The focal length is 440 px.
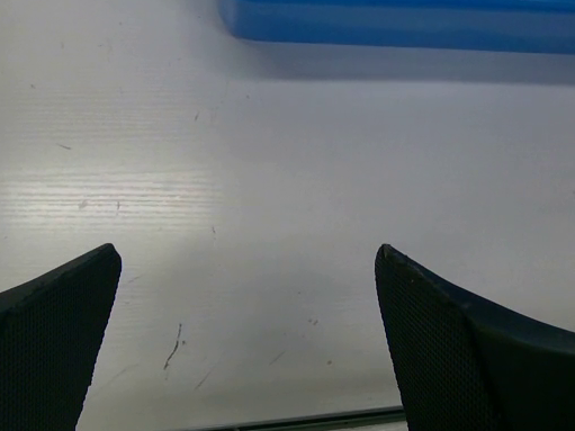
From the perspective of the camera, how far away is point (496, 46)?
427 mm

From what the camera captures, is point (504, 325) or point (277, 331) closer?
point (504, 325)

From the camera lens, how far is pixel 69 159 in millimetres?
354

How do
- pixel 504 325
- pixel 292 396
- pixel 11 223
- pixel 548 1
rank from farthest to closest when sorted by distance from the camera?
pixel 292 396, pixel 11 223, pixel 548 1, pixel 504 325

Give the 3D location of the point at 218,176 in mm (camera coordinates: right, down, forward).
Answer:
(-60, -34, 382)

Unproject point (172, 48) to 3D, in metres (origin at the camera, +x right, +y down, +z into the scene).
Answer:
(-0.101, -0.146, 0.377)

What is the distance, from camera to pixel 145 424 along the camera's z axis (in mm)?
361

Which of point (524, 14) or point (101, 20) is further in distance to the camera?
point (101, 20)

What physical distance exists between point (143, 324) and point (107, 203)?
106 millimetres

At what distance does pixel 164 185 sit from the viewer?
371 mm

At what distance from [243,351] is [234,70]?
24.7cm

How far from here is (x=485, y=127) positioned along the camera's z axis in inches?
17.49

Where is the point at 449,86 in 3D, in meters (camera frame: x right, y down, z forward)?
(0.158, -0.127, 0.437)

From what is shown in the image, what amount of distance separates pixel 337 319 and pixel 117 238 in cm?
20.4

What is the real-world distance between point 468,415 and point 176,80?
35.5 cm

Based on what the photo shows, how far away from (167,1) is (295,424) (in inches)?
15.28

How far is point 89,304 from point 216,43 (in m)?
0.319

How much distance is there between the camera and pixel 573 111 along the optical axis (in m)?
0.471

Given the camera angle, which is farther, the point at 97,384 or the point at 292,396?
the point at 292,396

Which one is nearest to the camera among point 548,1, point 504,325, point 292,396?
point 504,325

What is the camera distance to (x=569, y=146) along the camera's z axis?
0.468 m

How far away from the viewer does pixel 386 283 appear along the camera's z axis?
0.136m

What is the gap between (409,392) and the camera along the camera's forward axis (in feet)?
0.383
